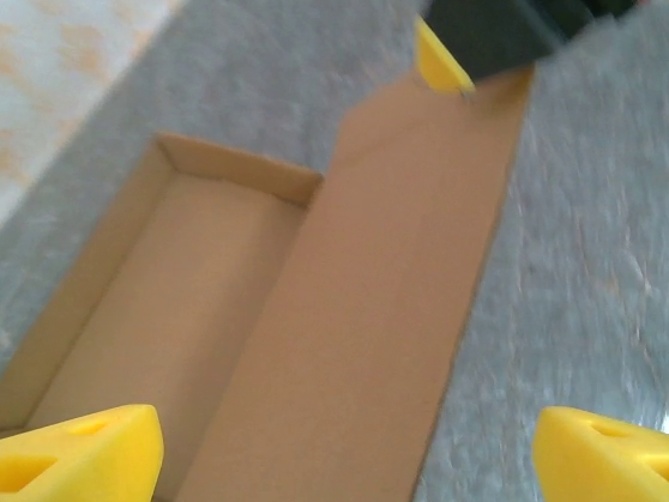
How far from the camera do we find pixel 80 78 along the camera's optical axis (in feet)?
1.692

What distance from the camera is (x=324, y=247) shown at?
29.8 cm

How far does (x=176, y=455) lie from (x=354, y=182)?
0.796 feet

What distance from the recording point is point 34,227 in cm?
45.6

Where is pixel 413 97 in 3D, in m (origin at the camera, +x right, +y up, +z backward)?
(0.048, 0.094, -0.287)

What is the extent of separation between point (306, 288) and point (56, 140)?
0.380m

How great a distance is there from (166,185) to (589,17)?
0.386 metres

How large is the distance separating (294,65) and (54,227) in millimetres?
293

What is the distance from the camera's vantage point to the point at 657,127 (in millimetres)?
430

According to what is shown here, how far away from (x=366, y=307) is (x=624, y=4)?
153mm

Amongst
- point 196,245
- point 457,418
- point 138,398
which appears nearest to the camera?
point 457,418

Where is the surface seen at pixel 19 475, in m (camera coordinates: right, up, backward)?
(-0.048, -0.035, -0.072)

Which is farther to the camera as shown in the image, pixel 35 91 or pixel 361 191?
pixel 35 91

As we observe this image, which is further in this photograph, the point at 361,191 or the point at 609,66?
the point at 609,66

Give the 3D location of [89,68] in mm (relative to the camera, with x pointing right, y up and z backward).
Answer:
(-271, 202, -521)

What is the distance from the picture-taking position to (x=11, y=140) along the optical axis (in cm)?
46.9

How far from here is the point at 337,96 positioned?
48.4 cm

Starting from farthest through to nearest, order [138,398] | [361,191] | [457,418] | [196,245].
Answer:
[196,245], [138,398], [457,418], [361,191]

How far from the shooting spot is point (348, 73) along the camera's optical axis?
19.52 inches

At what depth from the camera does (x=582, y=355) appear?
1.157 feet

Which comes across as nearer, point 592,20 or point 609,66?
point 592,20

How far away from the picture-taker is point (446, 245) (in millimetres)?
193

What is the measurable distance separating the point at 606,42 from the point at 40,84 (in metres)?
0.579
